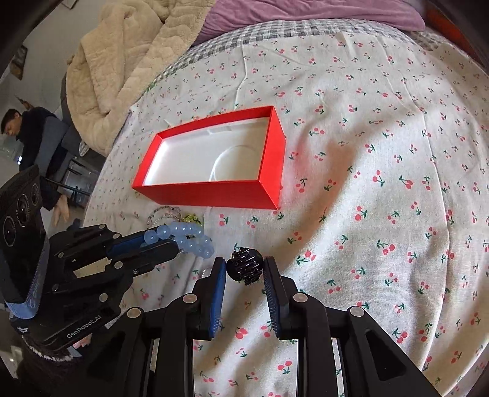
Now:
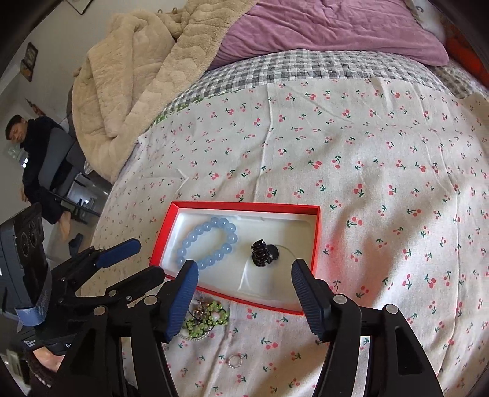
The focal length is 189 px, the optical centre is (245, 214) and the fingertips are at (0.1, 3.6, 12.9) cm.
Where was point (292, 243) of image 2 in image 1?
[253, 140]
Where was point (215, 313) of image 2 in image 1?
[190, 224]
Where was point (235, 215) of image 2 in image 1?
[208, 130]
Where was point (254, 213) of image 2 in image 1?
[222, 124]
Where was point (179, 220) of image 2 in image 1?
[162, 149]
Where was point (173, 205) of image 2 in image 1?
[157, 136]
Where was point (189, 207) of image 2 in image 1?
[170, 135]
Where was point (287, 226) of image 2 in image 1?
[249, 130]
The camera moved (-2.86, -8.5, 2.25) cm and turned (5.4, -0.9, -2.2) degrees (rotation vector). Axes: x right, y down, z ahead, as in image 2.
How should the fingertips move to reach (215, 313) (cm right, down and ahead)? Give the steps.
Same point in image 1: (190, 224)
Lens distortion: too large to triangulate
Depth by eye ~ 20.2 cm
Right of the camera ~ -3.6 cm
Down from the camera ~ 11.8 cm
From the fingertips = (right, down, depth) - fingertips = (-3.6, 11.8, 20.2) - (0.1, 3.6, 12.9) = (-3.7, 8.2, 7.3) cm
Would closing now pinch that exact spot? no
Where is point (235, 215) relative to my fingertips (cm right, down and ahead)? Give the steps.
Same point in image 1: (208, 130)
Lens distortion: too large to triangulate
Depth by eye ~ 19.8 cm
Right of the camera = (x - centre x) * depth / focal length = (235 - 245) * 19.8 / 189 = -1.0 cm
Down from the camera = (y - centre y) * depth / focal length = (215 - 214) * 19.8 / 189 = 0.1 cm
From the fingertips = (right, down, depth) - fingertips = (-1.0, 0.1, 19.8) - (0.1, 3.6, 12.9) = (-1.1, -3.5, 6.9) cm
Would closing now pinch that exact spot? no
